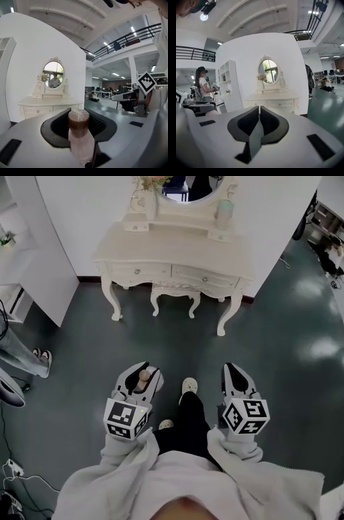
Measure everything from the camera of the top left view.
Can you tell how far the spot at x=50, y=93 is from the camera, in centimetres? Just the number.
89.0

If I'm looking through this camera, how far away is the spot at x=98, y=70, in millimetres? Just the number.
4384

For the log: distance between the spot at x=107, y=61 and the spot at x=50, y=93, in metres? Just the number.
3.251

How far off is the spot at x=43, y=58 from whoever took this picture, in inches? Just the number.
32.6

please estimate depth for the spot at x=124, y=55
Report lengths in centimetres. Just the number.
219.1

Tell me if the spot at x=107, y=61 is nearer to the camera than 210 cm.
No.

